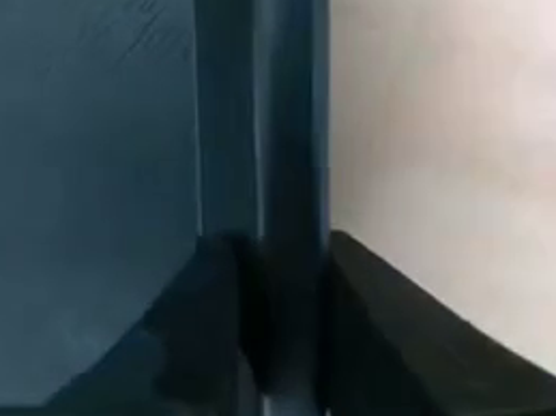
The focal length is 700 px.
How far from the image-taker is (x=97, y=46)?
0.111m

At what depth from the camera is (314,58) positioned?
96 millimetres

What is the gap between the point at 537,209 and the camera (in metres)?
0.108

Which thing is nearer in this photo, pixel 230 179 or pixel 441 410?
pixel 441 410

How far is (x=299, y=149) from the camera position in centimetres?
9.6

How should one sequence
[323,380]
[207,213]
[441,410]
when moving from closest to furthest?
[441,410]
[323,380]
[207,213]

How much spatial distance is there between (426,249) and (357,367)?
0.036 m

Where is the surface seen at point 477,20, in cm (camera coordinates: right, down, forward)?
(2.9, -2.7, 10.2)

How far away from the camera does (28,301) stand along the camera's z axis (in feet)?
0.406

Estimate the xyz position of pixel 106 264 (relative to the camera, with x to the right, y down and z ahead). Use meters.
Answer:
(-0.030, 0.010, 0.121)

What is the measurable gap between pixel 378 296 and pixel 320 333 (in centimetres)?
1.2

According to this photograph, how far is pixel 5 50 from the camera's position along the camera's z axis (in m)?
0.112

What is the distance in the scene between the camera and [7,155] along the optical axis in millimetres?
117

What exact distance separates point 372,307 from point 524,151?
4.1 cm

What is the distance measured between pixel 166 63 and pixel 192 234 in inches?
1.15

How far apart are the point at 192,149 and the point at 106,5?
0.028 metres

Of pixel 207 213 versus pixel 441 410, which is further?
pixel 207 213

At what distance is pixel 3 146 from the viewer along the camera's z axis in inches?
4.59

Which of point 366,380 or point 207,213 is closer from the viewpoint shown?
point 366,380

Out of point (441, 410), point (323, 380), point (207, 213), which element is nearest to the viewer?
point (441, 410)

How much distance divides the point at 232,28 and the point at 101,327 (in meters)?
0.058

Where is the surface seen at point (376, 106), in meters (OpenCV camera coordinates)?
(0.015, -0.016, 0.106)

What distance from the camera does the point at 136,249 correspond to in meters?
0.119
